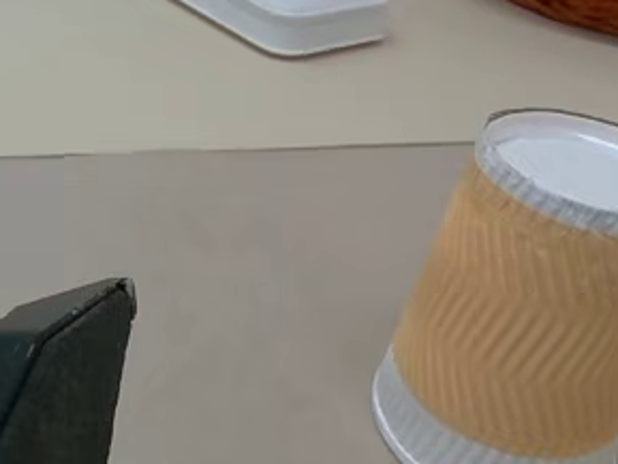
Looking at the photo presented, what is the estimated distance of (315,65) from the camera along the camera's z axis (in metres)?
0.445

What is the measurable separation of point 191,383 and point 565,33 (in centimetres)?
41.6

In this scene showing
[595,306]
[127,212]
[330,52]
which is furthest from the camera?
[330,52]

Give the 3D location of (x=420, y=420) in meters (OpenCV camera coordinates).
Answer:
(0.029, 0.049, 0.219)

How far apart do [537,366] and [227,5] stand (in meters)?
0.316

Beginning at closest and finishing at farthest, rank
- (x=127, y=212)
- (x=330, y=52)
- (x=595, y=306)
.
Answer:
(x=595, y=306), (x=127, y=212), (x=330, y=52)

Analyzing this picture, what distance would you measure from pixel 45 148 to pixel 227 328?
0.412 ft

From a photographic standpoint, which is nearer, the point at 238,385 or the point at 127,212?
the point at 238,385

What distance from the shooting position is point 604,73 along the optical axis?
499mm

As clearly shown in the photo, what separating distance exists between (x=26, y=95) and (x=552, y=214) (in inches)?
10.48

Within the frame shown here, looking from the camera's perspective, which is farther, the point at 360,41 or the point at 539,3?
the point at 539,3

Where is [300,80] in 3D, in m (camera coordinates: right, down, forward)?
(-0.004, -0.076, 0.426)

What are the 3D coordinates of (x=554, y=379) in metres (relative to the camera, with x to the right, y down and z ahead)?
(0.059, 0.035, 0.200)

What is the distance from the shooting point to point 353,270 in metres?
0.296

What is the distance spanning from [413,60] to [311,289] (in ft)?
0.748

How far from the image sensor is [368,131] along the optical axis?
0.389m

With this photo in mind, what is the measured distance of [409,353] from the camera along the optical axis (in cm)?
22.2

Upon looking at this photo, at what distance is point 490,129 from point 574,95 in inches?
11.12

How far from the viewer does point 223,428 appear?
8.98 inches

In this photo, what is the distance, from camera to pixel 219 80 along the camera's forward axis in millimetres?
413

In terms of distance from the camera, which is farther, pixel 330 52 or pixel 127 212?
pixel 330 52

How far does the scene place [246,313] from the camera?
269 millimetres

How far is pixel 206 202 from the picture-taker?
0.319 meters
